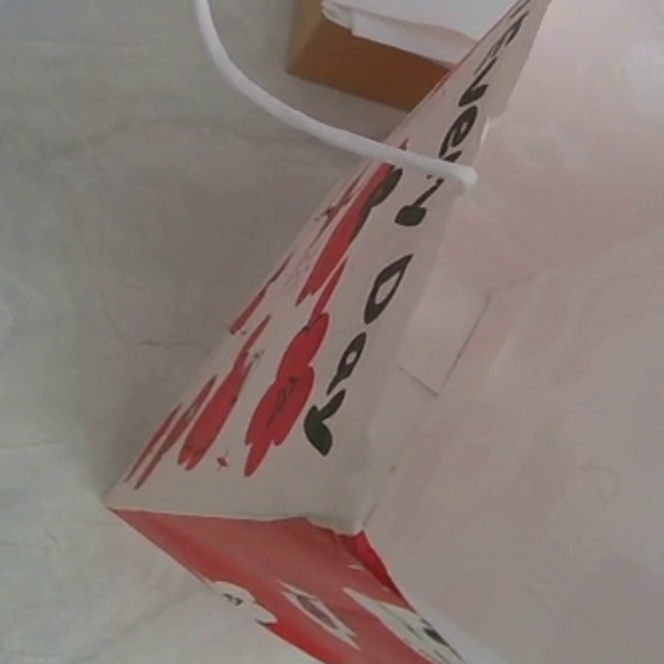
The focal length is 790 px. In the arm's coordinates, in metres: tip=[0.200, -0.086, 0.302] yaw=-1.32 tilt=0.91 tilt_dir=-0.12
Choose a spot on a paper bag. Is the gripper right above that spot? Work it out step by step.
Paper bag: at (632, 345)
Going straight down, the gripper lands at: (80, 536)
Error right in the picture: about 0.179 m
Error up in the picture: about 0.067 m
Picture right, in the arm's axes = (cos(yaw), sin(yaw)) = (cos(-1.32), sin(-1.32)) = (0.248, -0.969)
Picture up, in the arm's axes = (-sin(yaw), cos(yaw)) = (0.969, 0.248)
Move = error right * picture right + error up * picture up = 0.179 * (0.248, -0.969) + 0.067 * (0.969, 0.248) = (0.109, -0.157) m
Goal = tip + move = (0.200, -0.086) + (0.109, -0.157) = (0.309, -0.243) m
Distance to move = sqrt(0.109^2 + (-0.157)^2) = 0.191 m
Lined up (within 0.02 m)? 0.191 >= 0.02, so no
